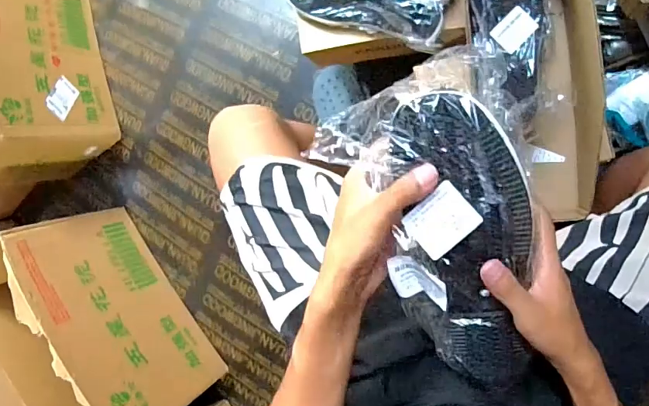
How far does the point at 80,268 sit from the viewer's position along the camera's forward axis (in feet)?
3.356

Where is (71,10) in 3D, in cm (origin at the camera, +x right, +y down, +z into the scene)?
(-81.5, -61.5, 127.0)

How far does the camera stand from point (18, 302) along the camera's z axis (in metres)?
0.840

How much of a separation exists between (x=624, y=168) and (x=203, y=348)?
107.7 centimetres

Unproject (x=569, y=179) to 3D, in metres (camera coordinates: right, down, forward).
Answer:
(0.362, -0.041, 0.647)

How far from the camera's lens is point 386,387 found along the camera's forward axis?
18.82 inches

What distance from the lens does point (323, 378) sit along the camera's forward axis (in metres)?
0.389

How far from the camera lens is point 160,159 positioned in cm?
124.6

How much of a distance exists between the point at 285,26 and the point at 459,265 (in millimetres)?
915

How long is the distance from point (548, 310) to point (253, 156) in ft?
1.233

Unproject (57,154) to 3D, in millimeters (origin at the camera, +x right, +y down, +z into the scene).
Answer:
(-696, -139, 1095)

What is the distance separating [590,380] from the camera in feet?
1.078

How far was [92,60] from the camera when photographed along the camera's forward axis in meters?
1.255

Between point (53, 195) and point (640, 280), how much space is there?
160.1 centimetres

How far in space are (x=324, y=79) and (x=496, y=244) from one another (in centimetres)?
77.6

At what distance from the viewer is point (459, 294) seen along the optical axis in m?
0.363

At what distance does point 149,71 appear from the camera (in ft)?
4.066
